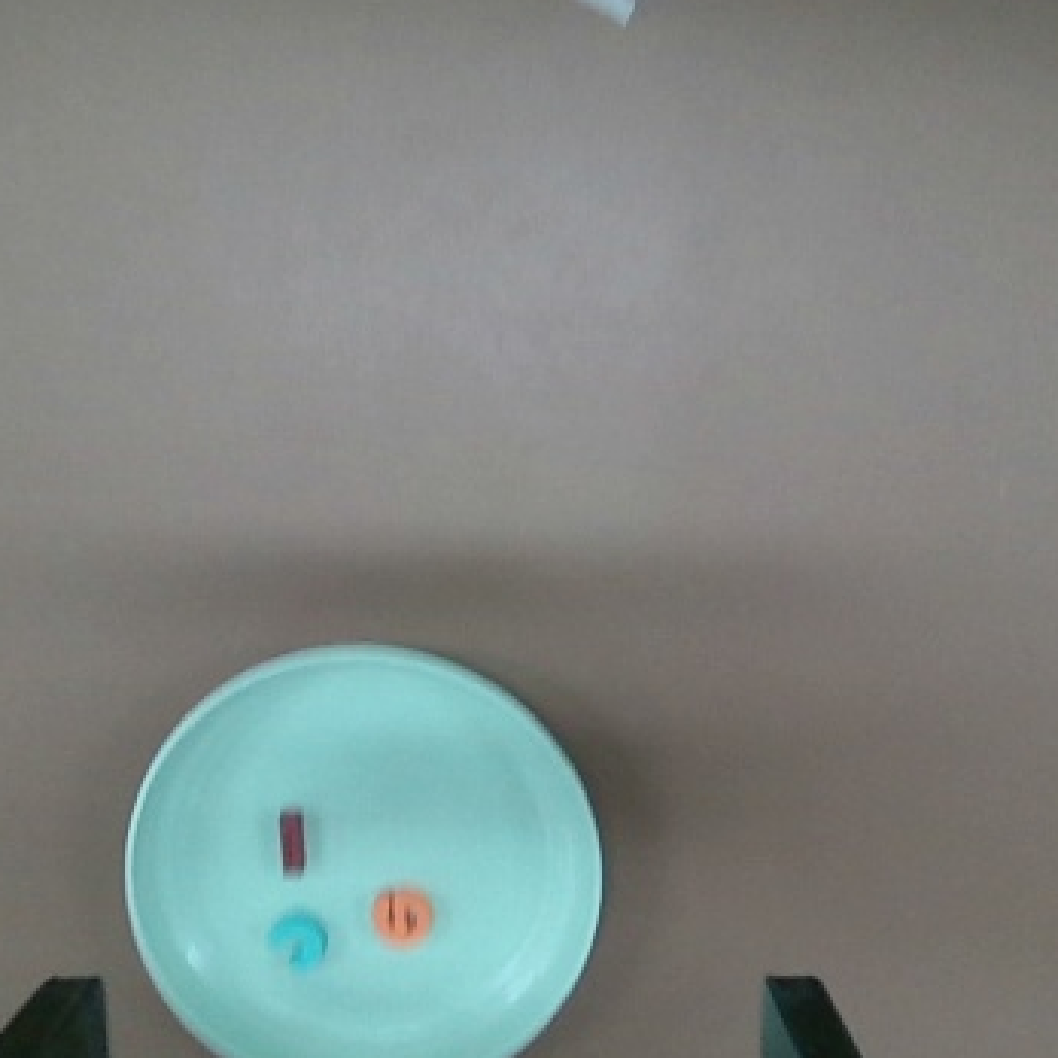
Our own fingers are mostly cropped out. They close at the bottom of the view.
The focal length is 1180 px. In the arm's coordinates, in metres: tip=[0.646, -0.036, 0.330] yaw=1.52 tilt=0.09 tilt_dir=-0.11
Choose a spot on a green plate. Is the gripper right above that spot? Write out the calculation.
Green plate: at (442, 731)
Going straight down, the gripper lands at: (490, 570)
Gap right in the picture: about -0.022 m
Gap up in the picture: about -0.067 m
Picture right, in the arm's axes = (cos(yaw), sin(yaw)) = (cos(1.52), sin(1.52)) = (0.051, 0.999)
Picture up, in the arm's axes = (-sin(yaw), cos(yaw)) = (-0.999, 0.051)
Move = gap right * picture right + gap up * picture up = -0.022 * (0.051, 0.999) + (-0.067) * (-0.999, 0.051) = (0.066, -0.025) m
New position = tip + move = (0.646, -0.036) + (0.066, -0.025) = (0.712, -0.061) m
Distance to move = sqrt(0.066^2 + (-0.025)^2) = 0.071 m
Lined up (within 0.02 m)? 0.071 >= 0.02, so no
